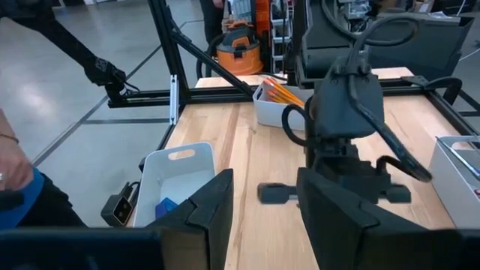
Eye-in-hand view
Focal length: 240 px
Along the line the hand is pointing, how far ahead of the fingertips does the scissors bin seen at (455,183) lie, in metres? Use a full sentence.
The forward distance from the fingertips along the tool axis to the scissors bin seen at (455,183) is 0.244 metres.
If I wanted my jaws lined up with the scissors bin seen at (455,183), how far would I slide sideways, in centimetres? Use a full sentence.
Lining my fingers up with the scissors bin seen at (455,183) takes a sideways move of 33.9 centimetres right.
